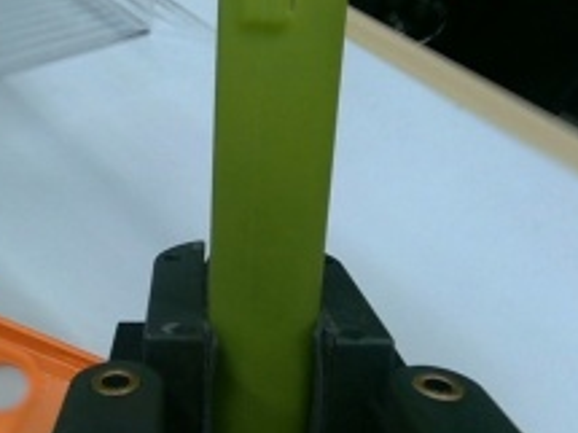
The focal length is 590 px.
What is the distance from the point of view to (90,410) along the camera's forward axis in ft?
0.20

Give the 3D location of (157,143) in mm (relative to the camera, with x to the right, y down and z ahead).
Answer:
(-63, -35, 275)

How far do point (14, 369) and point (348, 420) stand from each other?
0.441 ft

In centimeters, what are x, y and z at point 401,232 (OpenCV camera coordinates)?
(5.0, 0.8, 27.8)

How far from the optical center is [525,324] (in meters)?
0.26

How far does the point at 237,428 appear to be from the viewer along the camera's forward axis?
0.249ft

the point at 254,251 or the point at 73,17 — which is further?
the point at 73,17

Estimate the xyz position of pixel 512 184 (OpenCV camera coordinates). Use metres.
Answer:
(0.115, -0.016, 0.333)

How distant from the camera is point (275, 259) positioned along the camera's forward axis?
2.87 inches

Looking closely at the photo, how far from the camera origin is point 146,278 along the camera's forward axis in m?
0.21

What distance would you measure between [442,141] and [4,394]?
0.27 m

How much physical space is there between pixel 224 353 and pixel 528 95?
1.58m

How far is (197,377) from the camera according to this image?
0.07 meters

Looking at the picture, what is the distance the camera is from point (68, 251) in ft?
0.69

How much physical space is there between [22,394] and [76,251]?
6.3 cm

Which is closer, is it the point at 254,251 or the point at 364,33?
the point at 254,251

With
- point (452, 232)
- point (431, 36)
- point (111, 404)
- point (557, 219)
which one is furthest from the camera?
point (431, 36)

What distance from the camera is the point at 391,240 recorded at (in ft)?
0.89

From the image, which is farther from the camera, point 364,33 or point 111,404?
point 364,33

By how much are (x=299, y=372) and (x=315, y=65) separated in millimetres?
38

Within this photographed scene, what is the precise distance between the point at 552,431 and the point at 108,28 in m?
0.30

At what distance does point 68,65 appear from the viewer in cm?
30.2

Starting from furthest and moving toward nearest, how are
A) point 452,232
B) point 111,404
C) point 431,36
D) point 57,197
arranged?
1. point 431,36
2. point 452,232
3. point 57,197
4. point 111,404
